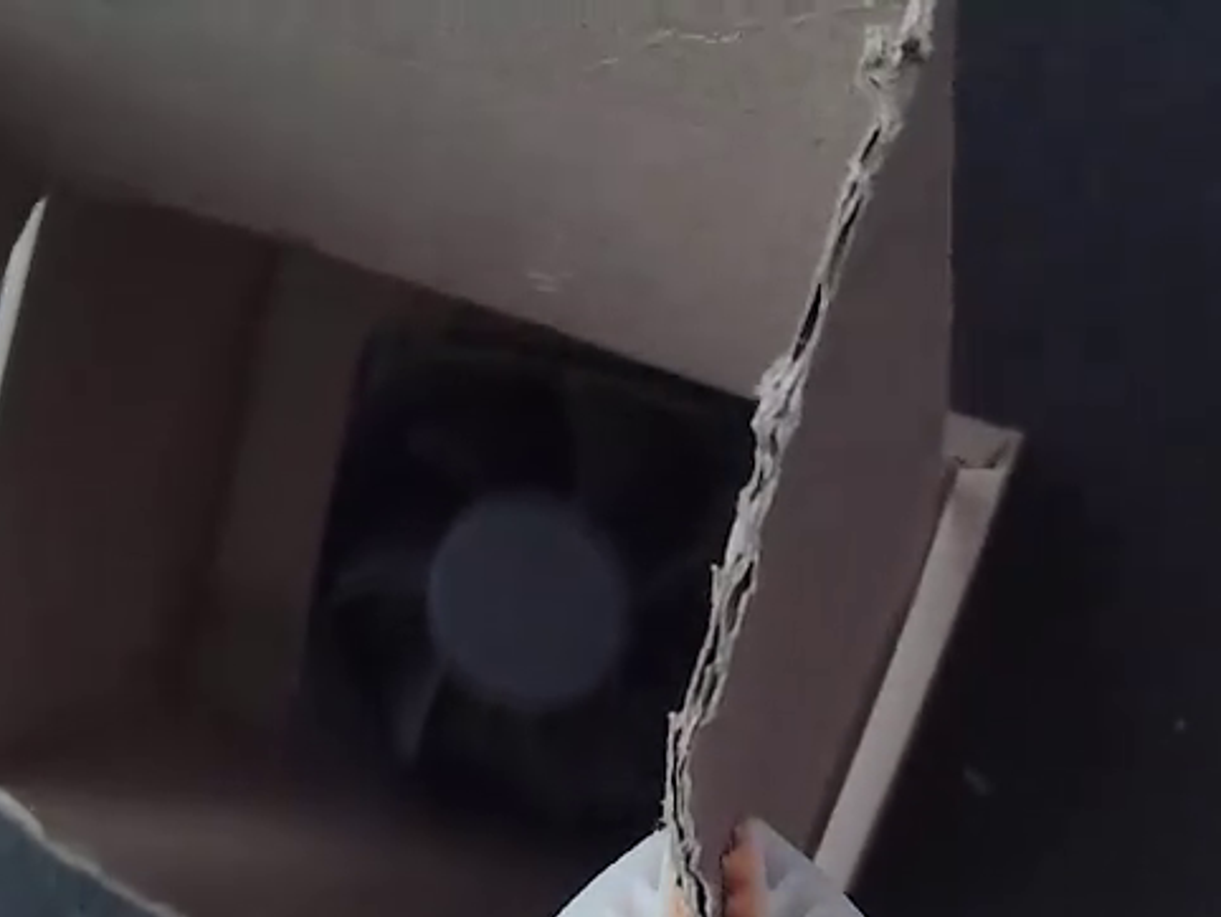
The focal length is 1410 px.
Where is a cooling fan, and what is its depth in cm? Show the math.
Location: (520, 599)
Opposite edges: (465, 805), (570, 358)
Apparent span = sqrt((570 - 465)^2 + (805 - 358)^2) = 459 px
Physical span ≈ 9.8 cm
Distance from the camera = focal length * physical span / apparent span = 1410 * 9.8 / 459 = 30.1 cm
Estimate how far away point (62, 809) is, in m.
0.254
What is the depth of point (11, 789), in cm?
25.1
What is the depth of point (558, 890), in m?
0.289
